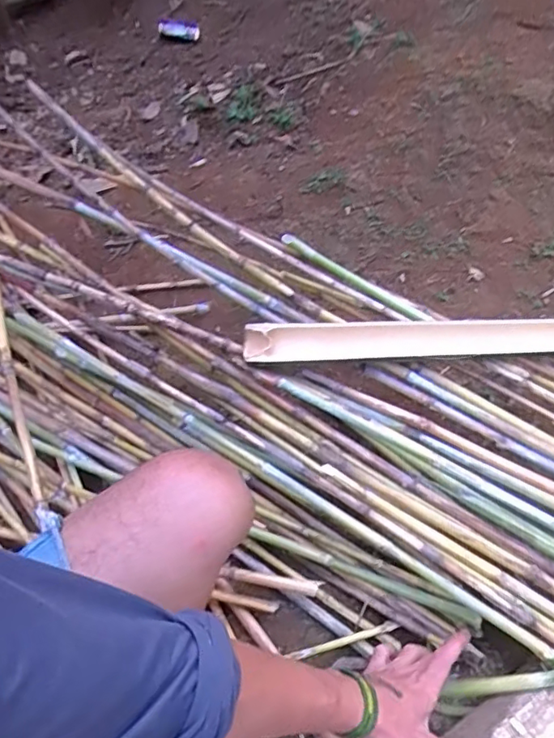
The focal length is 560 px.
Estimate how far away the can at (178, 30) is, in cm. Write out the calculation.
Edges: (157, 26), (200, 34)
Real size ≈ 11.9 cm
Size in the image = √((200 − 157)² + (34 − 26)²) = 44 px
Depth = focal length × real size / size in the image = 560 × 11.9 / 44 = 151.5 cm
